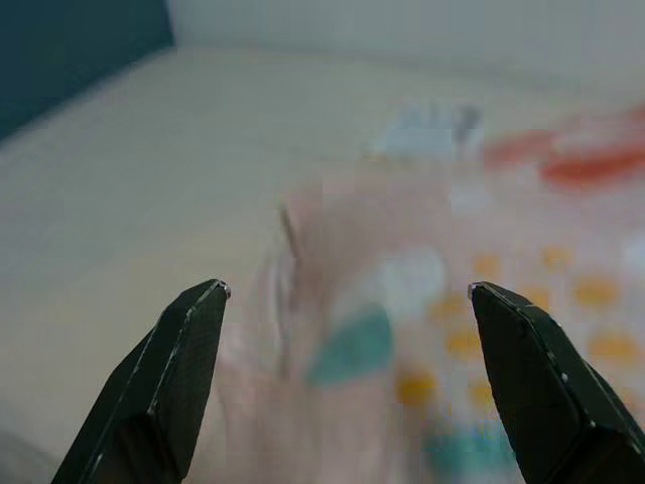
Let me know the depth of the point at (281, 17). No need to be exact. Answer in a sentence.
Looking through the camera, the point at (281, 17) is about 0.88 metres away.
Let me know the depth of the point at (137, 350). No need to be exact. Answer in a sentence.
Looking through the camera, the point at (137, 350) is about 0.08 metres away.
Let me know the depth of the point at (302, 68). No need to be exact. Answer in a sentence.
Looking through the camera, the point at (302, 68) is about 0.83 metres away.
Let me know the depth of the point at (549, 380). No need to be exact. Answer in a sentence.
Looking through the camera, the point at (549, 380) is about 0.07 metres away.
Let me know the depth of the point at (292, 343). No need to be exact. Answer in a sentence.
Looking through the camera, the point at (292, 343) is about 0.32 metres away.
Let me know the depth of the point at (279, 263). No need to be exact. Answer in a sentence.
Looking through the camera, the point at (279, 263) is about 0.40 metres away.
